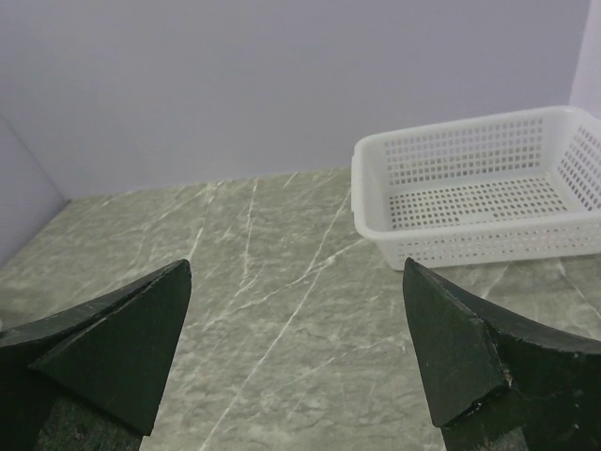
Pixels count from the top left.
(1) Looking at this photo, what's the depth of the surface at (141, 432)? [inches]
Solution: That's 4.2 in.
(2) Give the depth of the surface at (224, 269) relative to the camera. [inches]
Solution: I'd estimate 24.4 in.
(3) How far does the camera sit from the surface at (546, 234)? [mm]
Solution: 430 mm, roughly.
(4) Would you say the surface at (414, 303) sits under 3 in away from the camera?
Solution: no
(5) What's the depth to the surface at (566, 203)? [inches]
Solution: 21.6 in or so.
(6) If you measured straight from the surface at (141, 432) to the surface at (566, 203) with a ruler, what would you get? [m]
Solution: Just about 0.628 m.
